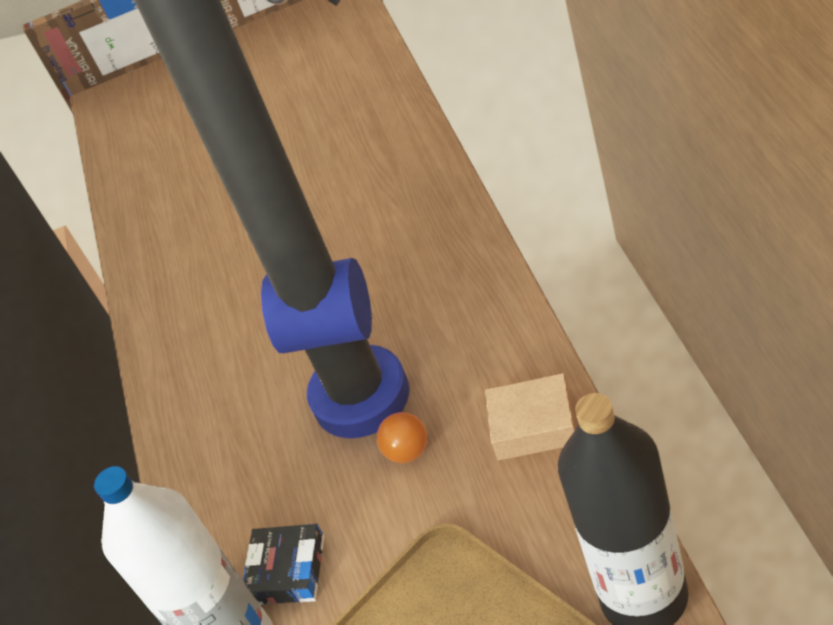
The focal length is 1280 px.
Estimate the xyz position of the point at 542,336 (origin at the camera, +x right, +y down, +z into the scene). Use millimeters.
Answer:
(150, 28, 1530)

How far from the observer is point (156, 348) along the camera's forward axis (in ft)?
5.545

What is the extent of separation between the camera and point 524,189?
2.962m

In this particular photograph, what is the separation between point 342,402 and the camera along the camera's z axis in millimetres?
1490

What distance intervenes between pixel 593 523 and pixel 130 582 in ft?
1.423

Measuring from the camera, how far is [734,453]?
235.1 cm

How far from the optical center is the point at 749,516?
7.412 feet

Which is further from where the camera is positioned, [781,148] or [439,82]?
[439,82]

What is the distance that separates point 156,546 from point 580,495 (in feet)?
1.263

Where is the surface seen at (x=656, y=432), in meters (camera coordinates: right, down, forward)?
(0.453, 0.227, 2.426)

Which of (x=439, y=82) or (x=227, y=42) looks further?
(x=439, y=82)

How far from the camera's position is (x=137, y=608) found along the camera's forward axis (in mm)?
1884

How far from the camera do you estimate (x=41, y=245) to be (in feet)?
7.247

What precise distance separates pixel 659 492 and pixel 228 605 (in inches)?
17.37

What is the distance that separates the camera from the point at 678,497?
232.1 cm

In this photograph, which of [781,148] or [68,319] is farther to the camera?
[68,319]

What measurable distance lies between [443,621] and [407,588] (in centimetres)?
5.9
